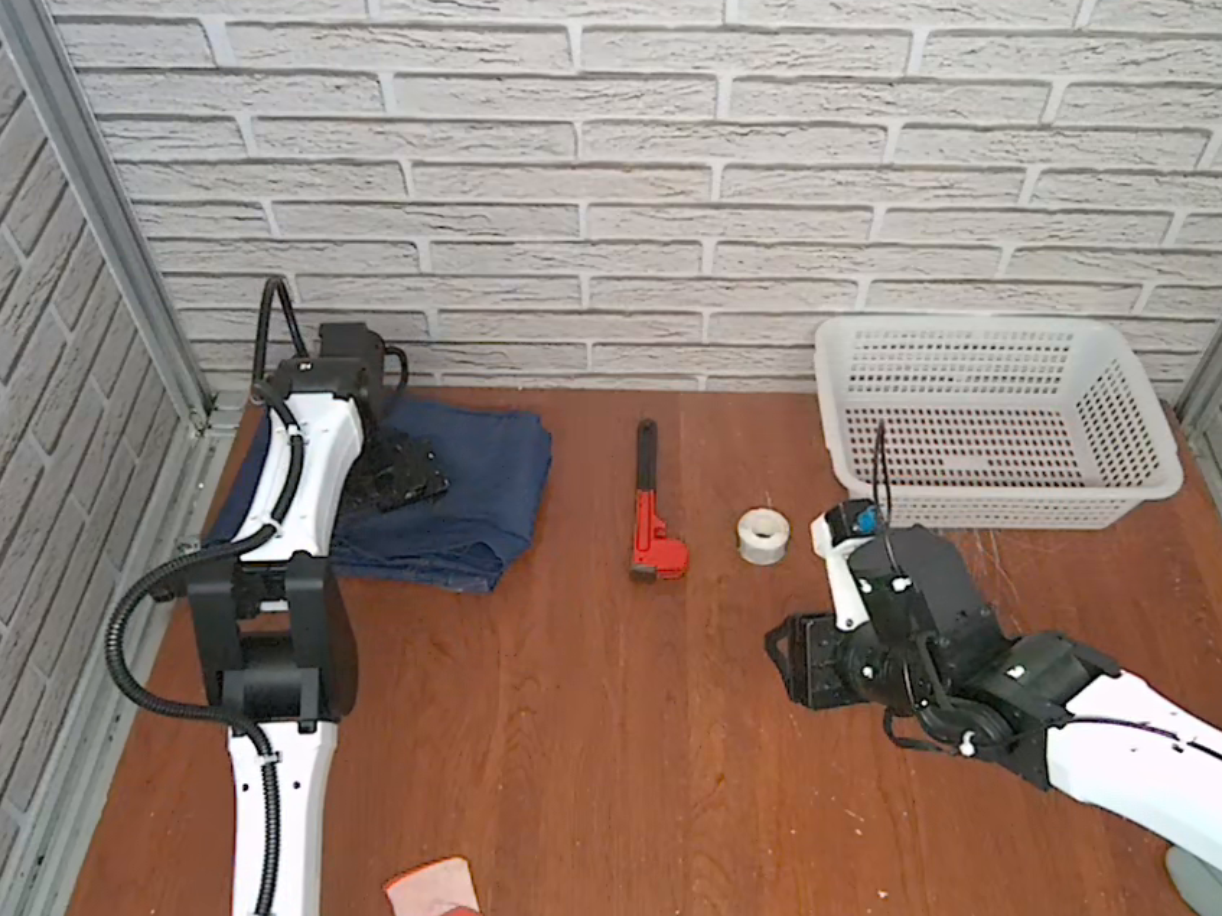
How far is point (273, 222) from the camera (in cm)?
109.6
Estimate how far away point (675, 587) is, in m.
1.084
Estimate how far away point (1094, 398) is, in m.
1.204
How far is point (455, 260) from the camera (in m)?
1.134
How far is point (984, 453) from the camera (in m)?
1.201
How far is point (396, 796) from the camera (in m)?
0.930
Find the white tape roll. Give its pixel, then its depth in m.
(765, 537), 1.099 m
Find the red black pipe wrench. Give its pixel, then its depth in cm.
(657, 554), 108.9 cm
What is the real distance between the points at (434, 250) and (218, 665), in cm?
57.3
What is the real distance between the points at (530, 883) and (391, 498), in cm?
38.4
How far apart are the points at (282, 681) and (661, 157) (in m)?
0.629
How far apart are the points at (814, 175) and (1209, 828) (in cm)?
74.2
